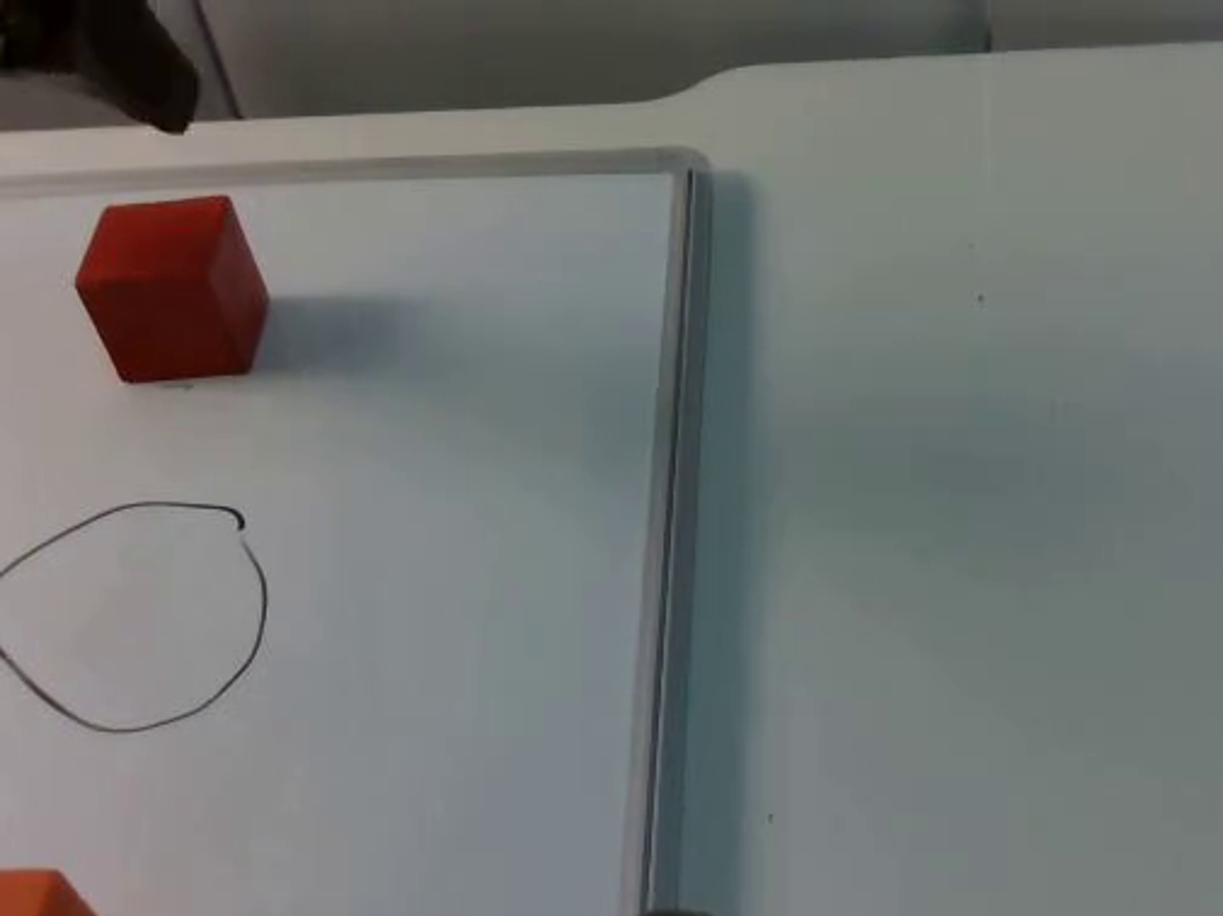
Question: I'm wondering whether the red cube is less wide than 3.4 centimetres.
Answer: No

